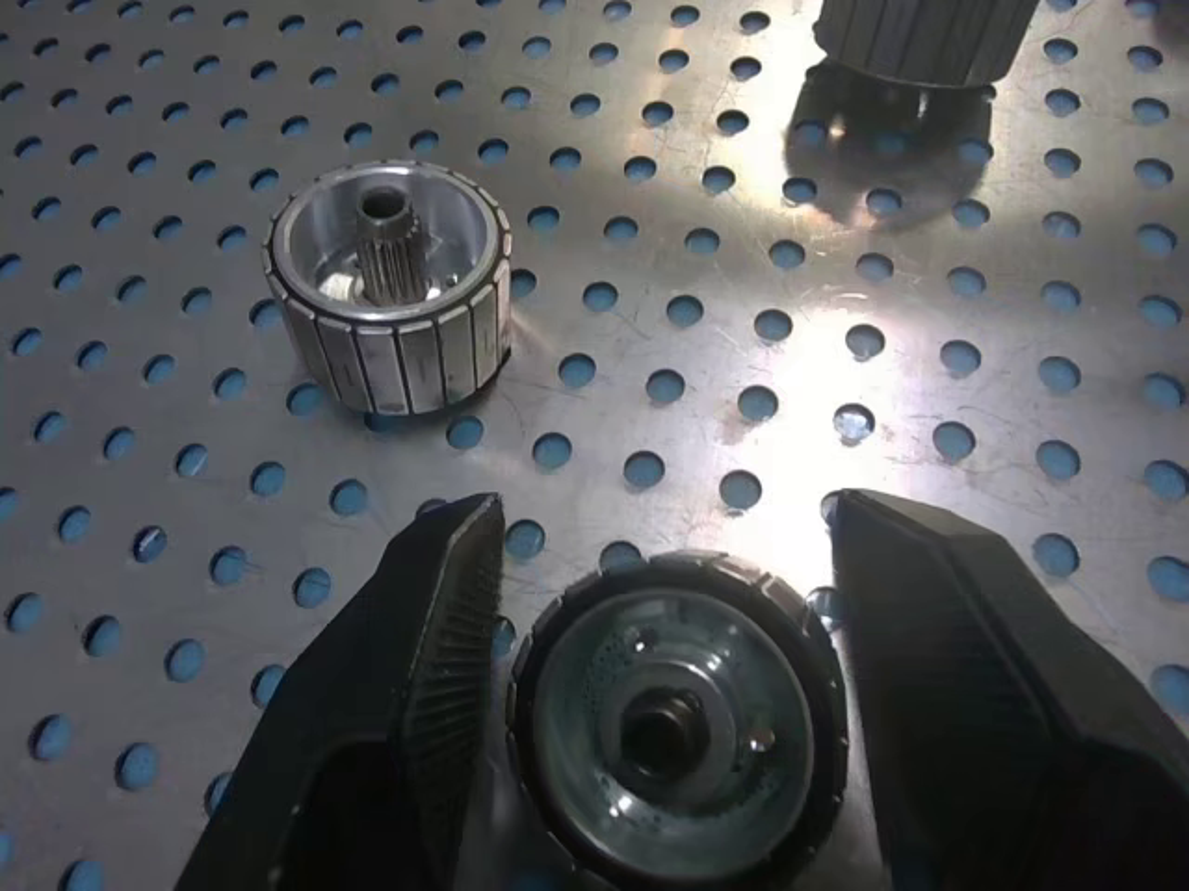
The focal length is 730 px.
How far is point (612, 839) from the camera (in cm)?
7.9
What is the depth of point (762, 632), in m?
0.08
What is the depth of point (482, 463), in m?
0.12
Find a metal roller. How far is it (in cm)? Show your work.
Location: (385, 255)
Opposite edges: (387, 162), (387, 414)
Span in the image = 414 - 162 = 252 px
Physical span ≈ 4.2 cm
Depth = focal length * physical span / span in the image = 730 * 4.2 / 252 = 12.2 cm
